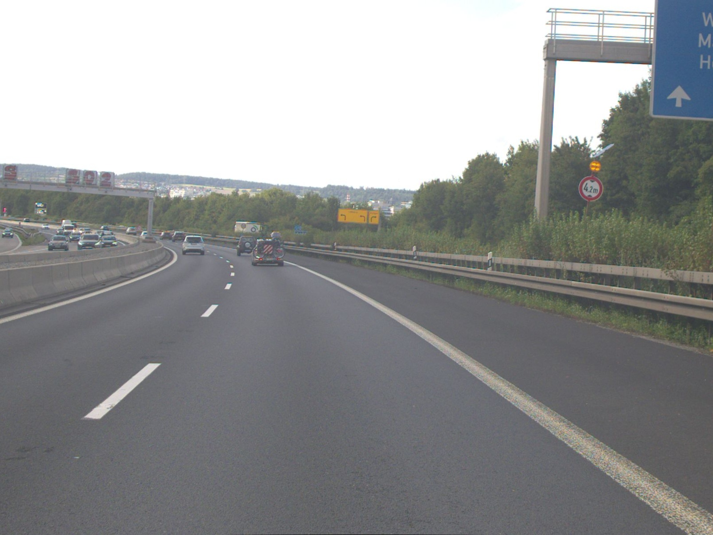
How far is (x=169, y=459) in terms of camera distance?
1077 cm

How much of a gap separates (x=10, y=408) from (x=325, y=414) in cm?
288

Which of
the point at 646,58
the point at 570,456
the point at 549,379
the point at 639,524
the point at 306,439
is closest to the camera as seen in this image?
the point at 639,524

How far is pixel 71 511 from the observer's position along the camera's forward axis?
28.0 ft

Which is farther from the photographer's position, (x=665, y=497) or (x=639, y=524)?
(x=665, y=497)

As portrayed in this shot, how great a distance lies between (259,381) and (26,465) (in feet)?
21.2

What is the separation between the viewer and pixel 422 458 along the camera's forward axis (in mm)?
10821

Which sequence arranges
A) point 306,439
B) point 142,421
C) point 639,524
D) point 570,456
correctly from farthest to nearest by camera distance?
point 142,421
point 306,439
point 570,456
point 639,524

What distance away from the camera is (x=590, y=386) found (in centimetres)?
1651

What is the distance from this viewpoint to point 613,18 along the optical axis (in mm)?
48481

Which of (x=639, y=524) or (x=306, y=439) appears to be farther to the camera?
(x=306, y=439)

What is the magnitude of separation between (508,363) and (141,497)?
35.5 ft

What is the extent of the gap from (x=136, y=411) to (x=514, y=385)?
15.0ft

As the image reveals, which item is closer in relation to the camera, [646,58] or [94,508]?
[94,508]

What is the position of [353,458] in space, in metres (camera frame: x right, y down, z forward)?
(-0.02, 1.34, 10.76)

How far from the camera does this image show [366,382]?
1651 cm

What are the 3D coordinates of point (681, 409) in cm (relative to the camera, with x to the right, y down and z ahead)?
(301, 131, 1415)

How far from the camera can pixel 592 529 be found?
325 inches

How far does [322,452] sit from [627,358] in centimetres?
1013

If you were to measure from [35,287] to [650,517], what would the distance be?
30.0 meters

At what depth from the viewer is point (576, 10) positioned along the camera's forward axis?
159 ft

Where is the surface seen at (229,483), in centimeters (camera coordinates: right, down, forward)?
(-81, 136, 967)

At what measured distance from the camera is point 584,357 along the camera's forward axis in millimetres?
20221
